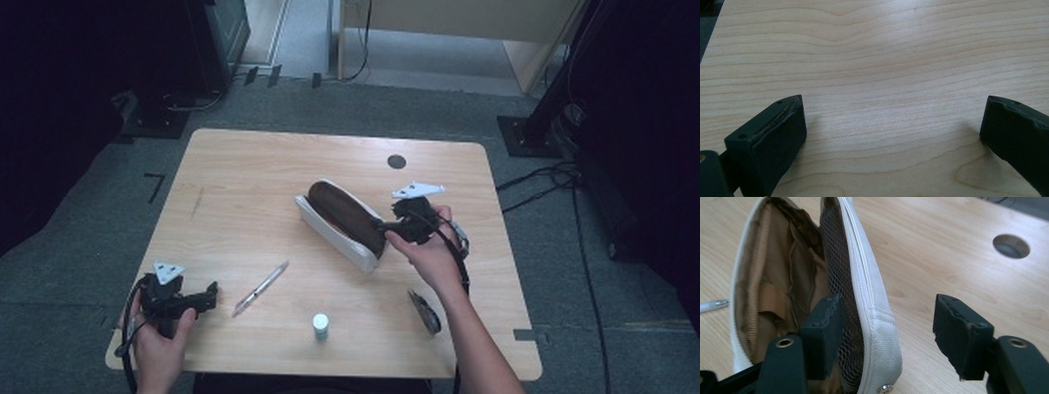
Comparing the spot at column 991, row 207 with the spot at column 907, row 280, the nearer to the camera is the spot at column 907, row 280.
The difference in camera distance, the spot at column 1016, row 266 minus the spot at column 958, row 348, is 17.9 cm.
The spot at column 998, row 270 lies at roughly 25.1 cm from the camera.
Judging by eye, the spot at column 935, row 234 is 28.9 cm from the camera.
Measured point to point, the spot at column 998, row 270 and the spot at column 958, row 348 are 22.6 cm apart.
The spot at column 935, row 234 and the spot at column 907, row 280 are 9.8 cm apart.
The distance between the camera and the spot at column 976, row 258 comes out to 26.3 cm.
